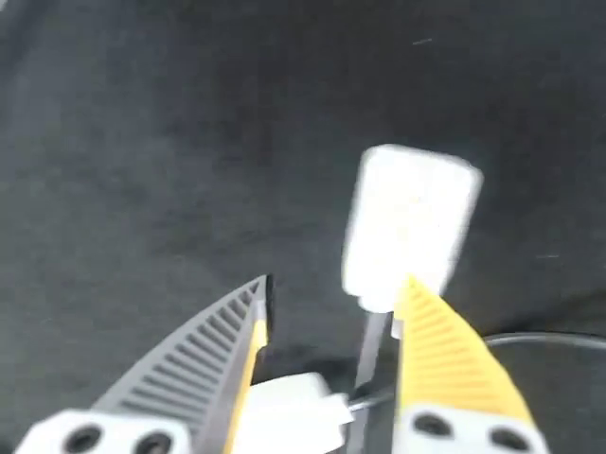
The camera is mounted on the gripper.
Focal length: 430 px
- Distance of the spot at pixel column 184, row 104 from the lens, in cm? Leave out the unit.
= 14.5
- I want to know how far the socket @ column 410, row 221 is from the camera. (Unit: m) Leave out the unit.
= 0.150
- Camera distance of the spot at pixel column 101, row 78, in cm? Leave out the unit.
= 14.3
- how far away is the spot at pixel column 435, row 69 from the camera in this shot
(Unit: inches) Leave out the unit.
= 5.4
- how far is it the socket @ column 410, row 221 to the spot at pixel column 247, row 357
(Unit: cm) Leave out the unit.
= 7.6
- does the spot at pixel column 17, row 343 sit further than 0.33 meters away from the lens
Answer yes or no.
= no
